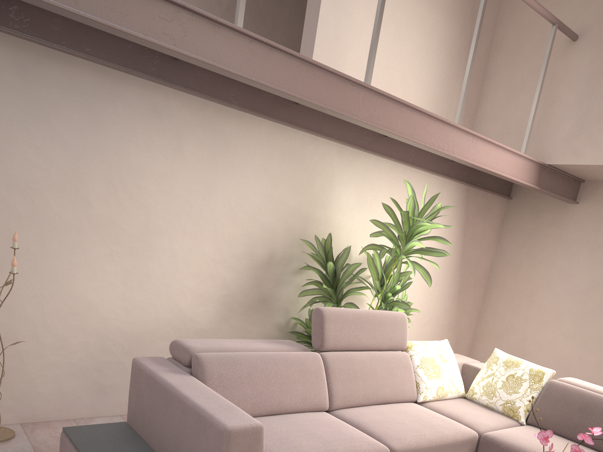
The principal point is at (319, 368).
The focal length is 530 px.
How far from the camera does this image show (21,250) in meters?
2.88

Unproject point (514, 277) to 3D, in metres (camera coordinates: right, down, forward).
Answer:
(1.97, -0.92, 5.41)

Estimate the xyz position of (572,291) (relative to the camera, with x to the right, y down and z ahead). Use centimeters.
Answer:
(235, -72, 496)

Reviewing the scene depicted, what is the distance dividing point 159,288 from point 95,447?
129cm

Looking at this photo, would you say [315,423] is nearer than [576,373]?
Yes

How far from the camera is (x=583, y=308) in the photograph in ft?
16.0

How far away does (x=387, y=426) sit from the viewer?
298cm

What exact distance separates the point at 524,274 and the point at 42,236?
430 centimetres

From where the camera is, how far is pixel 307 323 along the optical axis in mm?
4040

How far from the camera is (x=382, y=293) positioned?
3693 millimetres

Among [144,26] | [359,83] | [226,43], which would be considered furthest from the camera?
[359,83]

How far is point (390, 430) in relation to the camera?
293cm

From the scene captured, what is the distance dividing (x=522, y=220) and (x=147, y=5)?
411 centimetres

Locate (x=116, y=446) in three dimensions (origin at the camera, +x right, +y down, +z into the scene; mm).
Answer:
(-963, 372, 2529)

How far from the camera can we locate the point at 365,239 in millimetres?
4392

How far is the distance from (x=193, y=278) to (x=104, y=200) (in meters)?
0.72

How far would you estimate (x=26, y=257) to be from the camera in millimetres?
2906

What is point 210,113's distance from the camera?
10.8ft

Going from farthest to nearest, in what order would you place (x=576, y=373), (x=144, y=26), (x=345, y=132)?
(x=576, y=373), (x=345, y=132), (x=144, y=26)

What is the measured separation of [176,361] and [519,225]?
157 inches

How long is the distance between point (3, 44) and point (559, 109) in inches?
155

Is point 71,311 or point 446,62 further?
point 446,62

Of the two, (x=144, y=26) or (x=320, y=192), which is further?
(x=320, y=192)
